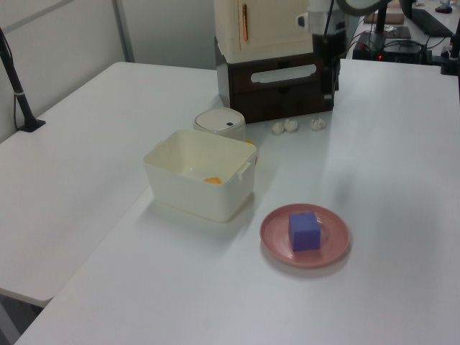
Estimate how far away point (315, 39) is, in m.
0.981
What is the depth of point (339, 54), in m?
0.984
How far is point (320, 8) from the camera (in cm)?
92.5
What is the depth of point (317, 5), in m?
0.928
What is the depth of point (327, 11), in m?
0.928
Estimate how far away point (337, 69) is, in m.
1.010
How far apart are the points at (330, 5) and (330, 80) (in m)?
0.158
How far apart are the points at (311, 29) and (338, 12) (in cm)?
6.9
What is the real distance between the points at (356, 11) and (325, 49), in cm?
15.3
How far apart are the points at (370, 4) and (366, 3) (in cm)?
0.9
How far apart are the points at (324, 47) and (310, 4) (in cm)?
9.7
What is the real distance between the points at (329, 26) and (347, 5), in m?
0.116
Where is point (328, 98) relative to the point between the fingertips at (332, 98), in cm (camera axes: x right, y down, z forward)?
-2.1, 1.1, -5.6
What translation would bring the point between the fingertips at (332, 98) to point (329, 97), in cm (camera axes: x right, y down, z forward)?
-2.0, 0.8, -5.9
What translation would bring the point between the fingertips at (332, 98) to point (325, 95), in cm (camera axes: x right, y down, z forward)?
-2.9, 0.5, -5.8
